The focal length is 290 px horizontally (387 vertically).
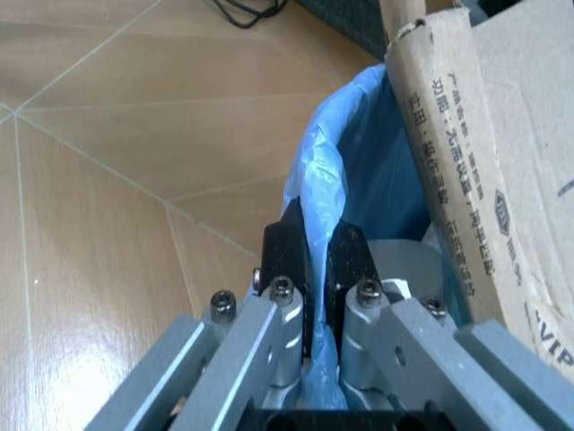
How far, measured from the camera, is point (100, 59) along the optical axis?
42.9 centimetres

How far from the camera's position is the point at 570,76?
123 millimetres

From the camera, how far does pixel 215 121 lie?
0.453 meters

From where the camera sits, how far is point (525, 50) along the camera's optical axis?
0.121 meters

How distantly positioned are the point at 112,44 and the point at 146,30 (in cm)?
6.5

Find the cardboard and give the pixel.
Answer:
[502, 171]

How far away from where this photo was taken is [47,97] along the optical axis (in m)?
0.370

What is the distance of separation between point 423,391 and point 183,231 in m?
0.322

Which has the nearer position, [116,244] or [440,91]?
[440,91]

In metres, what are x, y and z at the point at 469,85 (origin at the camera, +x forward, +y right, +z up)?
(0.097, 0.063, 0.033)

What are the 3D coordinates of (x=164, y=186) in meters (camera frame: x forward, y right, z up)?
(0.369, -0.152, 0.030)

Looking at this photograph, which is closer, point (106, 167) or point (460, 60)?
point (460, 60)

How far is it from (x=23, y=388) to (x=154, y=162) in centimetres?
21.8

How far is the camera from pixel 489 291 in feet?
0.301

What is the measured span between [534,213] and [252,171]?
0.353 metres

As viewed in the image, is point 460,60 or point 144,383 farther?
point 460,60

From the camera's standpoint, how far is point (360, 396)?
3.74 inches

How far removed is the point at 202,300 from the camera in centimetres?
32.1
